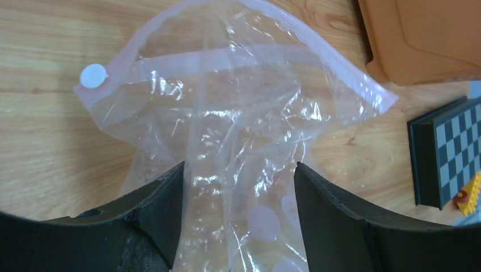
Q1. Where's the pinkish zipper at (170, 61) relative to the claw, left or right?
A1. Left.

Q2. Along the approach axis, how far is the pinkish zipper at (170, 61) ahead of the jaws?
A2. 9.3 cm.

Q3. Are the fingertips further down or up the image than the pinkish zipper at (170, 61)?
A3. Down.

